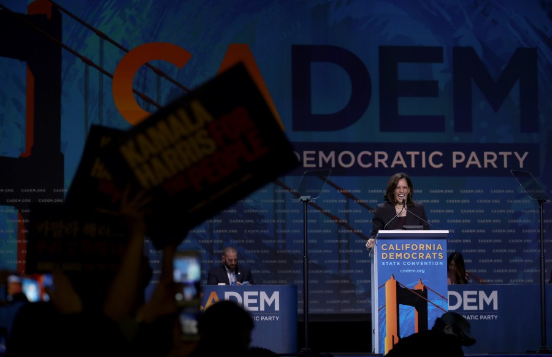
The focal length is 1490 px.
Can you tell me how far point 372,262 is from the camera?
11.0 metres

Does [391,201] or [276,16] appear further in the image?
[276,16]

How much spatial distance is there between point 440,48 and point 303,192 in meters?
4.96

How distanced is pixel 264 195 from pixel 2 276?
13.9 meters

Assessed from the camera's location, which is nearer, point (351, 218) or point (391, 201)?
point (391, 201)

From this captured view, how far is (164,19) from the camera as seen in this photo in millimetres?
17187

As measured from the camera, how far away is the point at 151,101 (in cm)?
1702

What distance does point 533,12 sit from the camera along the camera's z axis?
1789 centimetres

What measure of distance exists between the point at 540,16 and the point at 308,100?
3.02 metres

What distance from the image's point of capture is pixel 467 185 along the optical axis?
57.3ft

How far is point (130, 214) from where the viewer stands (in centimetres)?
306

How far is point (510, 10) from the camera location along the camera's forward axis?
17875 millimetres

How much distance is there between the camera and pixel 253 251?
1684 cm

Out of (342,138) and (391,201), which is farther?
(342,138)

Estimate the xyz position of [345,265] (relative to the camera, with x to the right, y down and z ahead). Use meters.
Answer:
(0.80, 1.00, 17.02)

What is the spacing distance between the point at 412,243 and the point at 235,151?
7296 mm

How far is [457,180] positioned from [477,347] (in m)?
5.59

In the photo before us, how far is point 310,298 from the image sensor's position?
55.7ft

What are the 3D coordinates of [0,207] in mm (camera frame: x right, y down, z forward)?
(-3071, 318, 16594)

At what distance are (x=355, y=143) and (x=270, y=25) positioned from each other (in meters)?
1.69

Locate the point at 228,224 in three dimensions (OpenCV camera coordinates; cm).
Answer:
(-54, 52, 1684)
